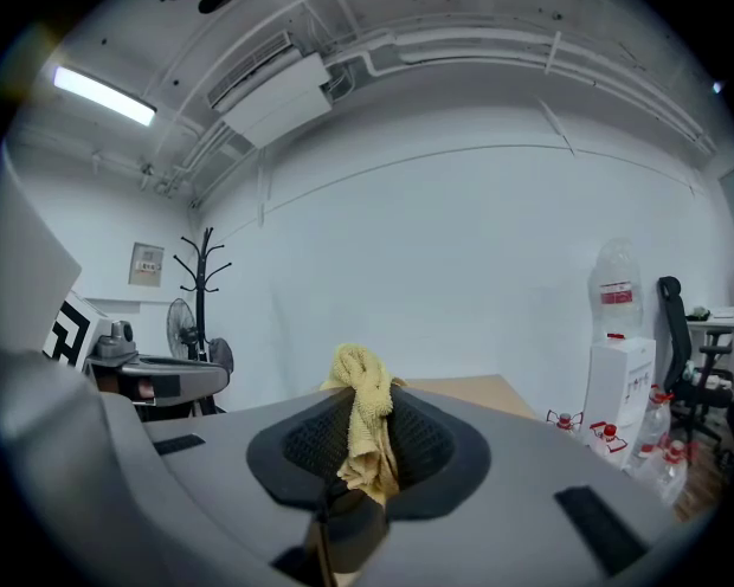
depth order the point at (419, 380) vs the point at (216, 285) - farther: point at (216, 285)
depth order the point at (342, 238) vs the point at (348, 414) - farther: point at (342, 238)
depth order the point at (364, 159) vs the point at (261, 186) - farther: point at (261, 186)
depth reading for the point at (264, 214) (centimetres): 170
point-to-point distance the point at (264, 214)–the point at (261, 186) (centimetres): 45
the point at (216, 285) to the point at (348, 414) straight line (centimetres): 267
